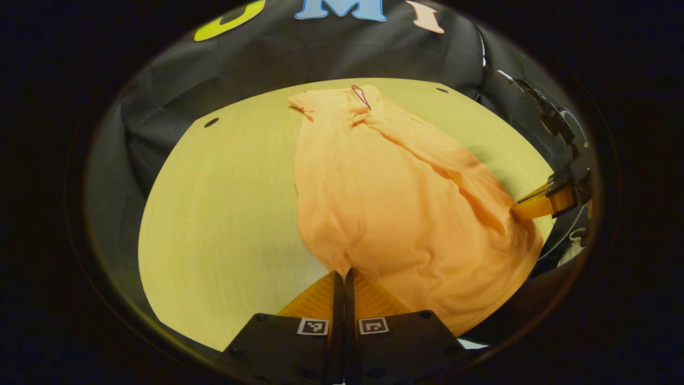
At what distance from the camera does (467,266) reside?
0.13 metres

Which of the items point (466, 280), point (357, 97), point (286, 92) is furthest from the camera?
point (286, 92)

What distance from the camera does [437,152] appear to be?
0.23m

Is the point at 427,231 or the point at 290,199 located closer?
the point at 427,231

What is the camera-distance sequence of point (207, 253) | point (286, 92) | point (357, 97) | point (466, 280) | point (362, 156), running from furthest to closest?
point (286, 92) → point (357, 97) → point (362, 156) → point (207, 253) → point (466, 280)

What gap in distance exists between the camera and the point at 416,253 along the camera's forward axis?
0.14m

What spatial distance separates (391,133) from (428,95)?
0.39 meters

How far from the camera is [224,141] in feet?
0.96

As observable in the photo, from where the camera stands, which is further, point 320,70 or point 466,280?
point 320,70

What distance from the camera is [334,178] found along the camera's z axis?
203mm

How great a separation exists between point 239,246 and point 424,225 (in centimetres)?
20.2

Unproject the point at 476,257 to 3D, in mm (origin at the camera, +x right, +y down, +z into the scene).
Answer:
(145, 74, 131)

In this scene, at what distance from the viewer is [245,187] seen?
8.19 inches

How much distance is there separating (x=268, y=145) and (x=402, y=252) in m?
0.27

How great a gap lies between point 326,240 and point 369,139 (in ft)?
0.61

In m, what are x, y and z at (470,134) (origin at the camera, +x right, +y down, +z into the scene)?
(0.293, -0.163, 0.283)

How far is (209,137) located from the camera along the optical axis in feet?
1.06

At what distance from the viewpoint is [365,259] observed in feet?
0.48

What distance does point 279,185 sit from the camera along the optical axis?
207 millimetres

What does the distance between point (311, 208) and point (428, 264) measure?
136mm

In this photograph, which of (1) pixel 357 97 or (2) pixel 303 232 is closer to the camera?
(2) pixel 303 232

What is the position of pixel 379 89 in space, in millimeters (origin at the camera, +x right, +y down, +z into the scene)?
(120, -389, 434)

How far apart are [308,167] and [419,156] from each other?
156mm
